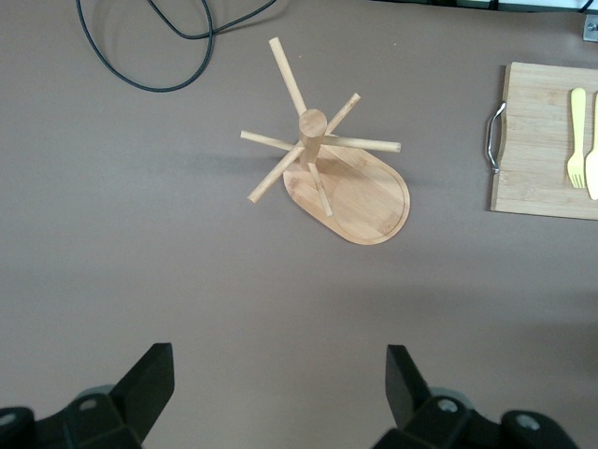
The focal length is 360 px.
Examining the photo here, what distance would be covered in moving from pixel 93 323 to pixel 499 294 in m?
0.685

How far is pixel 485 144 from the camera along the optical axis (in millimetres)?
597

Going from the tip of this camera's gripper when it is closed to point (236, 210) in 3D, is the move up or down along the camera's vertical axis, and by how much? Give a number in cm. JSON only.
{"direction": "up", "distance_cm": 9.3}

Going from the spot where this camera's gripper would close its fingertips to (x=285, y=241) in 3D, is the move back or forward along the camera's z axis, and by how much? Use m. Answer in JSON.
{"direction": "forward", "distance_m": 0.437}

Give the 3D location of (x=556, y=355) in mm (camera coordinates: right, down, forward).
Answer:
(437, 219, 616)

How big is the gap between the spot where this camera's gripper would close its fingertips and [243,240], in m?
0.447

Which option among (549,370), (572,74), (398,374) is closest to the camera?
(398,374)

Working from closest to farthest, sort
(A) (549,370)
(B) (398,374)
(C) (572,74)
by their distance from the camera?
1. (B) (398,374)
2. (C) (572,74)
3. (A) (549,370)

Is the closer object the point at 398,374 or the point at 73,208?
the point at 398,374

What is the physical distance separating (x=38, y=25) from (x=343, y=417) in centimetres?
81.7

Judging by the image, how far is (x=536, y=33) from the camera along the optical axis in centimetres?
58.8

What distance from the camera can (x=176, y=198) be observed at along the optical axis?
595mm

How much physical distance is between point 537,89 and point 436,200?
9.34 inches

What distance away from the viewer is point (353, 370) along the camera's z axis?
0.613 meters

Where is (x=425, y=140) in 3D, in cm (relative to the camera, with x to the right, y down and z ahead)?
(20.4, -14.5, 59.6)

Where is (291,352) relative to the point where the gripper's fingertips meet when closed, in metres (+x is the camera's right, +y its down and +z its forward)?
(-0.007, 0.146, 0.446)

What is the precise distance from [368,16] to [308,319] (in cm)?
50.7

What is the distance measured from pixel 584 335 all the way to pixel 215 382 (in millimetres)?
636

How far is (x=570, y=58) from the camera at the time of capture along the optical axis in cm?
59.0

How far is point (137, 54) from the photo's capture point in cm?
58.3

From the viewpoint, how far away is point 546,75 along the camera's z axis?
577mm

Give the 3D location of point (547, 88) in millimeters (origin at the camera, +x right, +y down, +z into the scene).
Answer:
(395, -225, 578)

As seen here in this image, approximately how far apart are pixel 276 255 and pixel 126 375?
0.480 metres

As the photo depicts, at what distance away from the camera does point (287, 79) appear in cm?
31.9

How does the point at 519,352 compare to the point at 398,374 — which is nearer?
the point at 398,374

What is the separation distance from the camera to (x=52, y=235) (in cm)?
59.5

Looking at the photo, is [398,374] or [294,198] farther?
[294,198]
